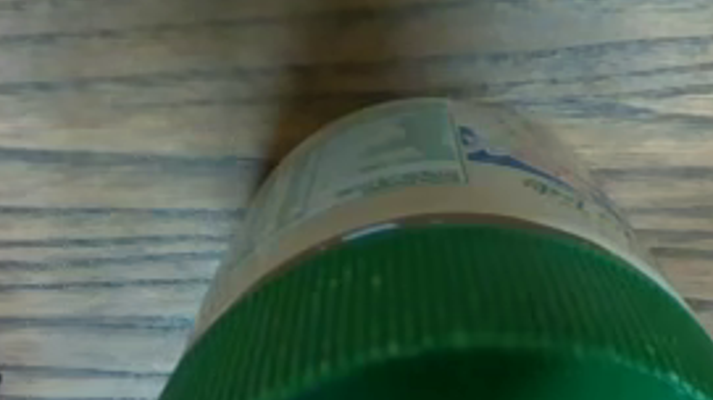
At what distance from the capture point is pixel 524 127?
5.41 inches

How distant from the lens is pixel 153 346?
16.2 cm

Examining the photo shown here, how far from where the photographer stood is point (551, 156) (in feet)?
0.414

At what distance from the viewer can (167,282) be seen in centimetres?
15.8

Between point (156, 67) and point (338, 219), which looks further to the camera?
point (156, 67)

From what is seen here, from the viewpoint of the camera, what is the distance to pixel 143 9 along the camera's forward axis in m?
0.142

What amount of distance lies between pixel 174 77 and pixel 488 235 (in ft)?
0.249

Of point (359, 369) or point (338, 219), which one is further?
point (338, 219)

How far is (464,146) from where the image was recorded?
0.384 ft

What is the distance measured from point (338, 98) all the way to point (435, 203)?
0.177 ft

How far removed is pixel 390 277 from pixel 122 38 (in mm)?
82

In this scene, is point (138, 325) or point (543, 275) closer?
point (543, 275)

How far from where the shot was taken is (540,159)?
0.122 metres

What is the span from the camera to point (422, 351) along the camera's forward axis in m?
0.070

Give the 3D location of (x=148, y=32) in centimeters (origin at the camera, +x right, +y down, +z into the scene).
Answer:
(-3.4, -2.8, 14.3)

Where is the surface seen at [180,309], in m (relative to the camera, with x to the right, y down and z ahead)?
(-0.031, 0.019, 0.159)

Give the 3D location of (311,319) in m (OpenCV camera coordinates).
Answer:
(-0.004, 0.010, 0.079)

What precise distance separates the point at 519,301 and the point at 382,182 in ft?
0.106

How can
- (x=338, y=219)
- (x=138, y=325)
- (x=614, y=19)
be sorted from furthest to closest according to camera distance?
(x=138, y=325) > (x=614, y=19) > (x=338, y=219)

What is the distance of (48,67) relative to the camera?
0.477 ft

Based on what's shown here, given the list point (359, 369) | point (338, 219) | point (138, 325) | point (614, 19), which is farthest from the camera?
point (138, 325)

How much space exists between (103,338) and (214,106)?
0.048 m

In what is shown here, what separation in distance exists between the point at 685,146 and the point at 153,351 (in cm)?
10.2
